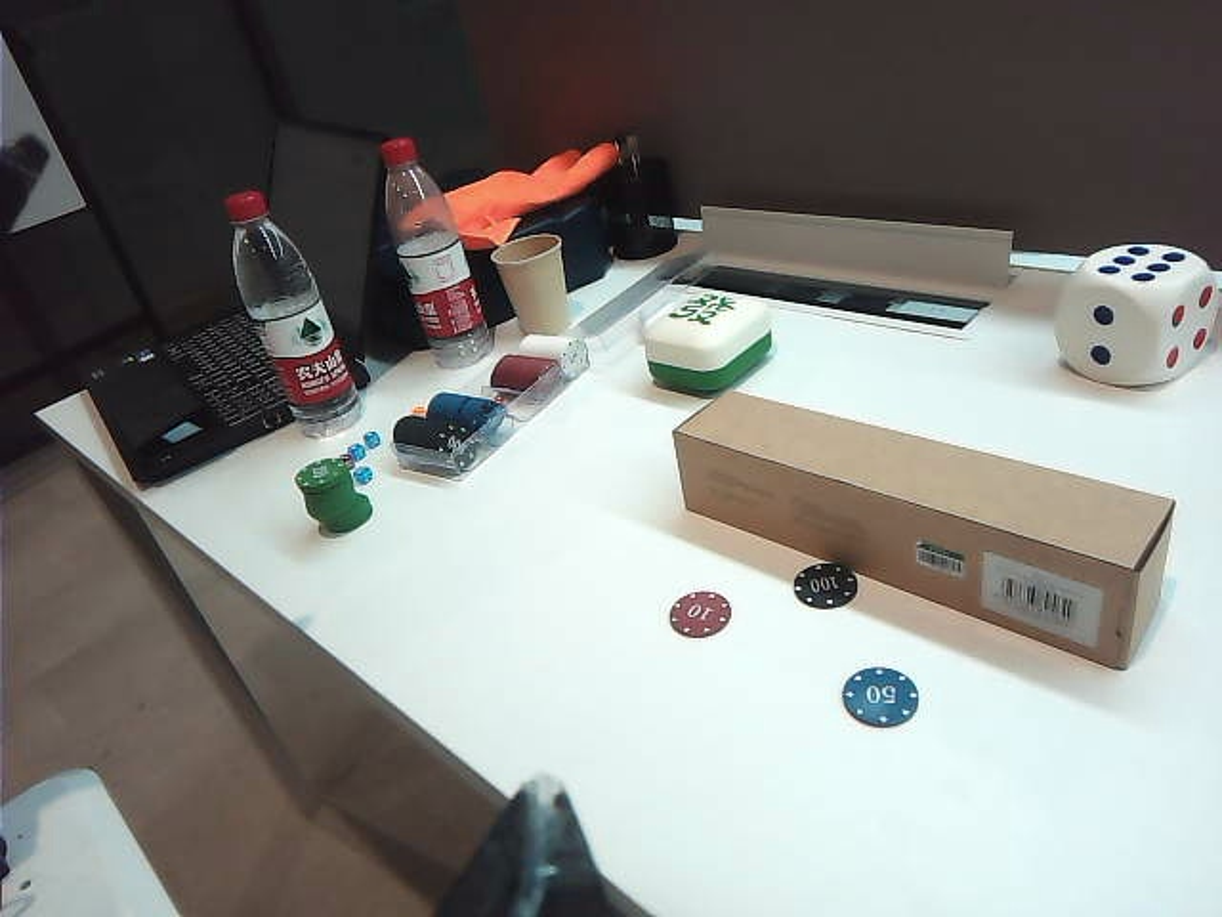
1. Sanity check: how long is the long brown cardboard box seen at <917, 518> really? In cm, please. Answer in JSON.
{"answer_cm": 29.3}
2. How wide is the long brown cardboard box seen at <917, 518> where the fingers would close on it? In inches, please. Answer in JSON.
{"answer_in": 3.6}
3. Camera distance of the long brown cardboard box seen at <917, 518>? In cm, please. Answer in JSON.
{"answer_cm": 48.8}
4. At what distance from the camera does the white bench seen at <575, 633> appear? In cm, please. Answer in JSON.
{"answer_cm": 54.7}
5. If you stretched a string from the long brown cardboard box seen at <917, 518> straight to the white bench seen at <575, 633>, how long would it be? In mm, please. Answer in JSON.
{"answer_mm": 218}
